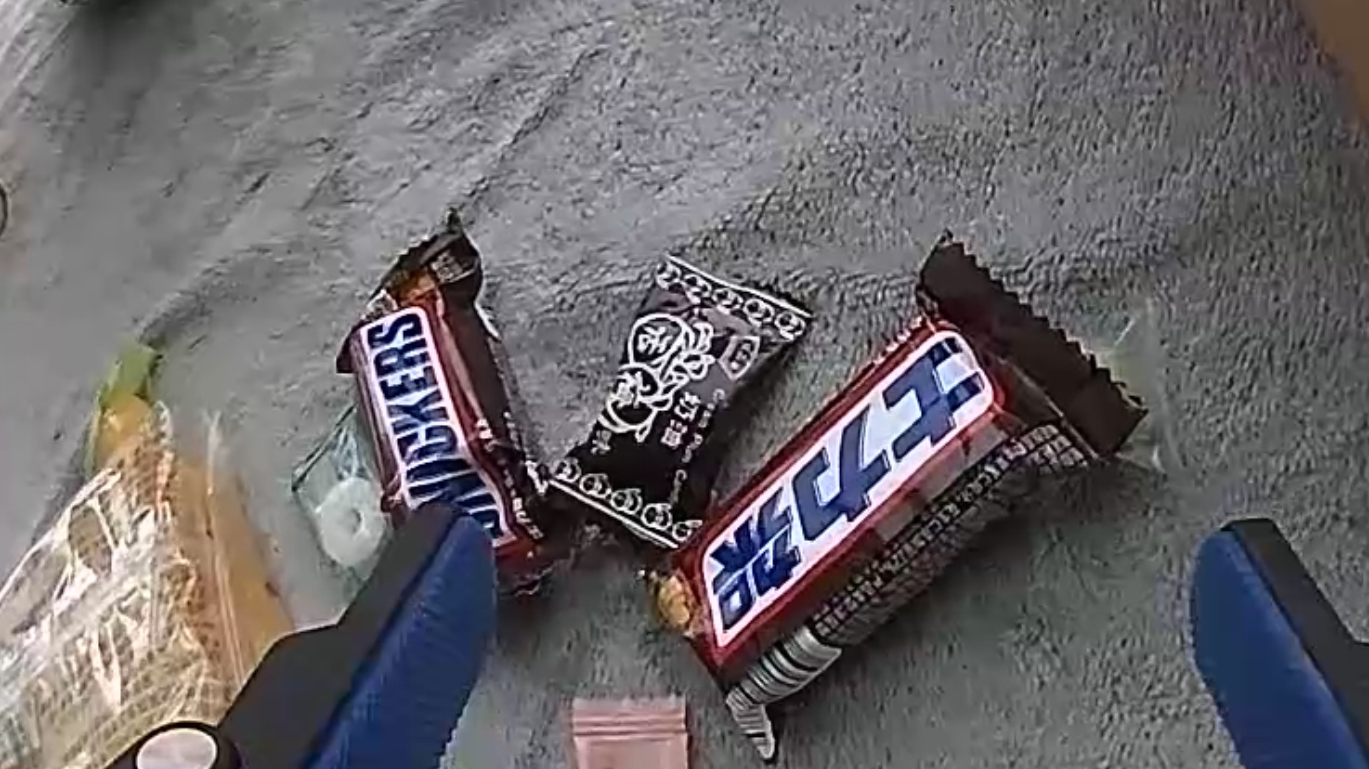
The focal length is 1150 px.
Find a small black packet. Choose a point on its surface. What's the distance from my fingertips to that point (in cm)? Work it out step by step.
Where the fingertips would meet: at (842, 546), depth ≈ 12.9 cm
Small black packet: at (708, 335), depth ≈ 19.0 cm
Forward = object depth - fingertip depth = 19.0 - 12.9 = 6.1 cm
Right of the fingertips ≈ -2.2 cm
Down from the fingertips ≈ -1.9 cm
Distance = √(forward² + right² + down²) = √(6.1² + (-2.2)² + (-1.9)²) = 6.8 cm
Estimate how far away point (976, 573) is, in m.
0.16
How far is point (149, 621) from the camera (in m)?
0.18
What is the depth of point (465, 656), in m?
0.10
